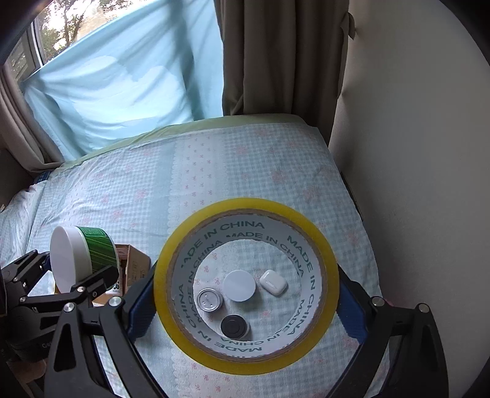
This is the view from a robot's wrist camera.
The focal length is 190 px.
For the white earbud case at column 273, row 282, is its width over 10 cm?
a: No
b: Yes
a

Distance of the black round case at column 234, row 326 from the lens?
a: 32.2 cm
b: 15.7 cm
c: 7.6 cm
a

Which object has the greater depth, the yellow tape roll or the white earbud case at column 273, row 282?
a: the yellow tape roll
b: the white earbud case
b

